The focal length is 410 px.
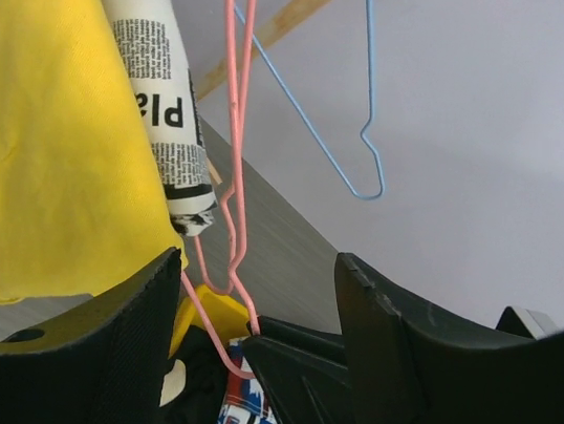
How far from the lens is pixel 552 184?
21.63 inches

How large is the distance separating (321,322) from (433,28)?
0.542m

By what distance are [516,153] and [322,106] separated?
263 mm

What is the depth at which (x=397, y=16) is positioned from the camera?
458 millimetres

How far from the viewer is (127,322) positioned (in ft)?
0.297

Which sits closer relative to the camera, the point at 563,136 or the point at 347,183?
the point at 563,136

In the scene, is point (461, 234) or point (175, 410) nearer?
point (175, 410)

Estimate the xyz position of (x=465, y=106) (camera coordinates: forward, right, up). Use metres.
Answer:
(0.511, 0.227, 0.130)

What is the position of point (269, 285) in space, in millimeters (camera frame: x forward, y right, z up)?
(729, -22, -131)

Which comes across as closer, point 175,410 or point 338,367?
point 338,367

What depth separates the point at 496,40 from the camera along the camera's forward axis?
0.441 m

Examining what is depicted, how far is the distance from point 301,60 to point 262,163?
237mm

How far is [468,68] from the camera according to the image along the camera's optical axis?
0.474 meters

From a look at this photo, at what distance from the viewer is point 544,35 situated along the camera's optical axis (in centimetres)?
42.2

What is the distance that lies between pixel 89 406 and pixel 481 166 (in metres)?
0.594

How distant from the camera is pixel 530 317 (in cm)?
23.8

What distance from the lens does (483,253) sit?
2.309 ft
